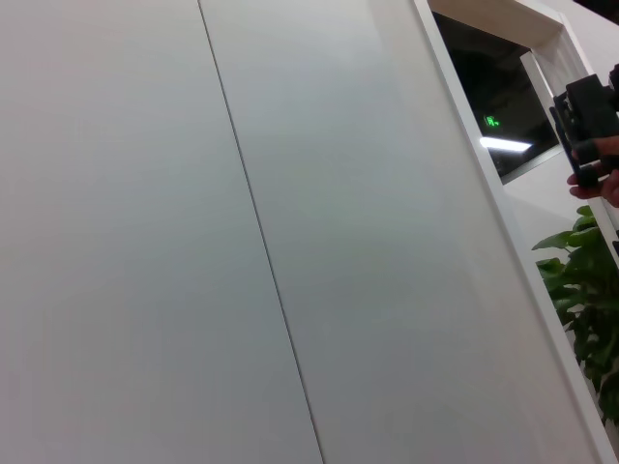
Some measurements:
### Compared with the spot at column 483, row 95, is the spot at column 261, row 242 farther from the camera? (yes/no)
No

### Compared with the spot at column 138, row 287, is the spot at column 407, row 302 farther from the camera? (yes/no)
Yes

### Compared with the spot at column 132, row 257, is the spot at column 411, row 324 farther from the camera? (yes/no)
Yes

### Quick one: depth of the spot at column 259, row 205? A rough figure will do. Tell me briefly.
The camera is 66 centimetres from the spot at column 259, row 205.

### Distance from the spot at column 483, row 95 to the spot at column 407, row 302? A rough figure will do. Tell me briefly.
Approximately 295 centimetres.

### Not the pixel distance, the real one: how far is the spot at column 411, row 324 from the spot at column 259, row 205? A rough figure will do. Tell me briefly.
Roughly 26 centimetres in a straight line.

